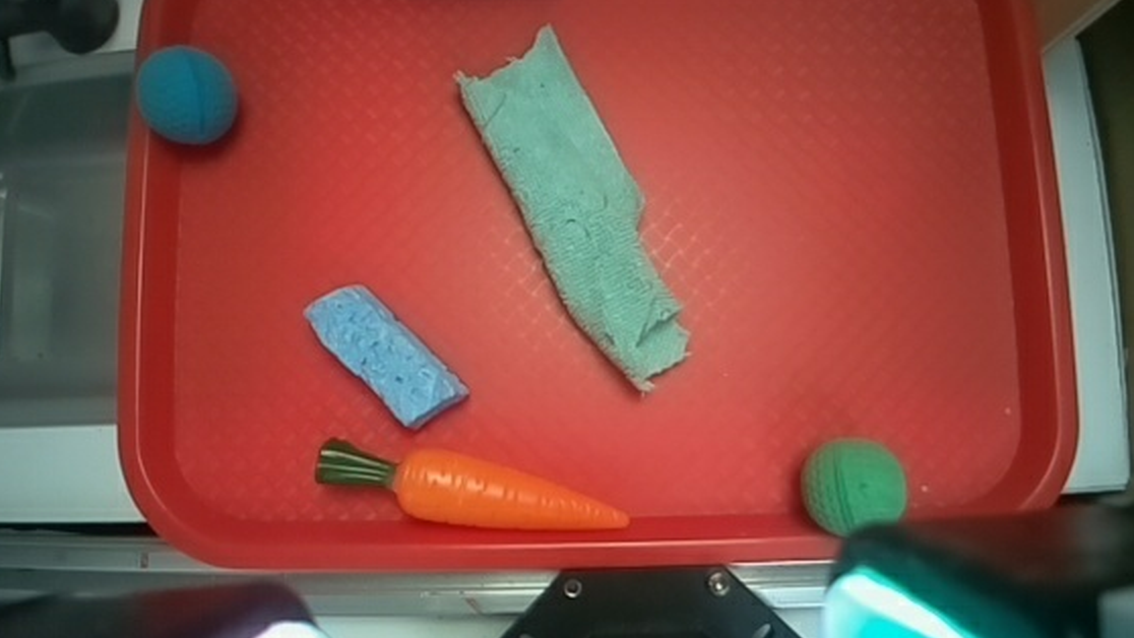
Operator: what is distance between the blue ball at pixel [190, 94] and the tray at pixel [885, 196]
(in inches)
Robot: 12.2 in
Operator: Edge to edge, how wide is the blue ball? (in inches)
Robot: 1.6 in
Operator: Give me the range from the camera to the tray. (in inches)
Robot: 12.1 in
